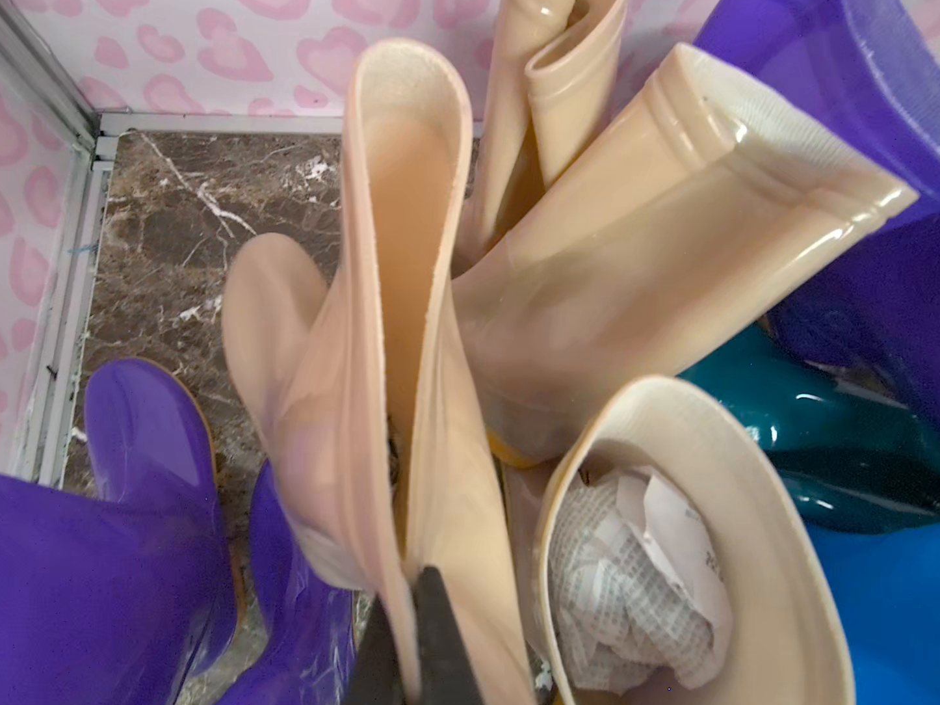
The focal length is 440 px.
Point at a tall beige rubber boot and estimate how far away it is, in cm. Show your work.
Location: (716, 198)
Endpoints: (580, 154), (721, 343)
Apparent size = sqrt((721 - 580)^2 + (343 - 154)^2) = 236 px
Actual size ≈ 11.5 cm
Distance = focal length * actual size / apparent size = 440 * 11.5 / 236 = 21.4 cm
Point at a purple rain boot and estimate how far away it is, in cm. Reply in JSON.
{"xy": [287, 693], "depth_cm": 21.4}
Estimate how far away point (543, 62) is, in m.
0.212
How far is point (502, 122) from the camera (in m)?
0.252
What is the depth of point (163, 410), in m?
0.368
